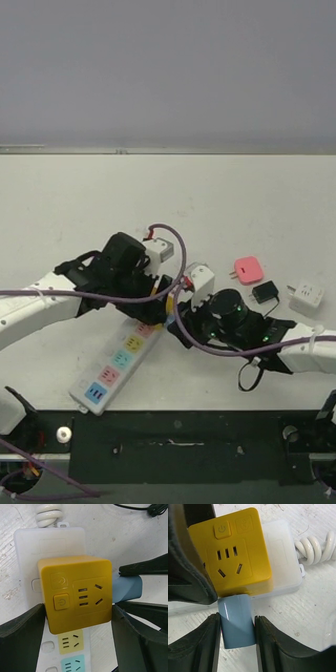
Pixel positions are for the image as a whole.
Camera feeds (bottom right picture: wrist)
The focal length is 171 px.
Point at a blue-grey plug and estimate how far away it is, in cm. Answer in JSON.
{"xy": [235, 622], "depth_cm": 13.3}
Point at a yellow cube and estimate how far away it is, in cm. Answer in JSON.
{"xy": [233, 554], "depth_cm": 12.7}
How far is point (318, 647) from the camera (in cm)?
18.6
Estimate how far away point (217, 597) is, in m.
0.129
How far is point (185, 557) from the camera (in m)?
0.068
